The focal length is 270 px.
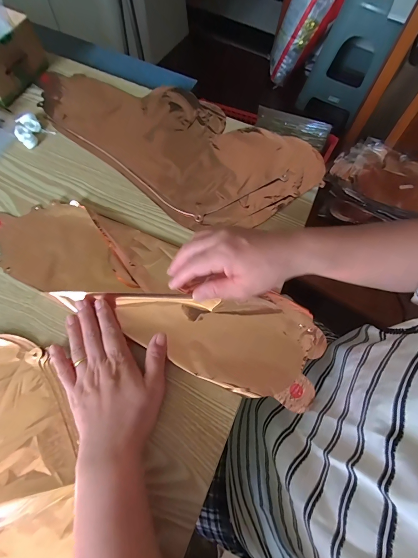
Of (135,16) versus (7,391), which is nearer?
(7,391)

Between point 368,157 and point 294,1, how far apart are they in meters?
1.332

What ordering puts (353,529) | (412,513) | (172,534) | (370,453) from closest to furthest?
1. (412,513)
2. (353,529)
3. (370,453)
4. (172,534)

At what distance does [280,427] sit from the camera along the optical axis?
0.311 metres

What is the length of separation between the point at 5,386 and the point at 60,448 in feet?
0.305

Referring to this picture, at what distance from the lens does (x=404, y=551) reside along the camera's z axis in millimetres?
160

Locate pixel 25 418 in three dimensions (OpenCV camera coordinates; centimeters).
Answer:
(-19.4, 14.7, 28.5)

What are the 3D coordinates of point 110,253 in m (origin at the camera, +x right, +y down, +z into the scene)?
(-0.129, -0.034, 0.354)

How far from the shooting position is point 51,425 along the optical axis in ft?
0.928

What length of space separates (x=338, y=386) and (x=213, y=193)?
0.302 metres

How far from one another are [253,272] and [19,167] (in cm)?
39.6

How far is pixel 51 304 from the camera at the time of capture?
33.3 centimetres

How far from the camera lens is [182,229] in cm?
38.2

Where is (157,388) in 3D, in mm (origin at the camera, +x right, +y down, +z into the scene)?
(-52, 110, 272)

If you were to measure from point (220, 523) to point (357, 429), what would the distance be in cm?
31.6

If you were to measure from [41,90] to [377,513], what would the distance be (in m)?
0.697

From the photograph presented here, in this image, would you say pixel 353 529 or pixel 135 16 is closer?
pixel 353 529

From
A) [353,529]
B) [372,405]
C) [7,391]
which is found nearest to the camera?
[353,529]

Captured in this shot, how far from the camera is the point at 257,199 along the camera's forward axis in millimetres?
406

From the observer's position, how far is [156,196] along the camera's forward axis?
1.317 feet

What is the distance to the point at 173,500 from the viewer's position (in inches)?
10.45

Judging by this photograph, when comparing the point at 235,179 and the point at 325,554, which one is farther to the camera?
the point at 235,179

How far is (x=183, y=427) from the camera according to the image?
0.947ft
